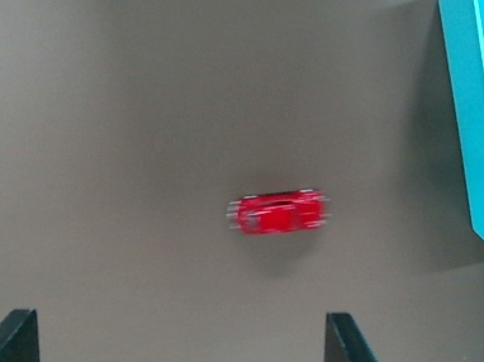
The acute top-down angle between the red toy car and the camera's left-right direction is 5 degrees.
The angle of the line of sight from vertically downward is 14 degrees.
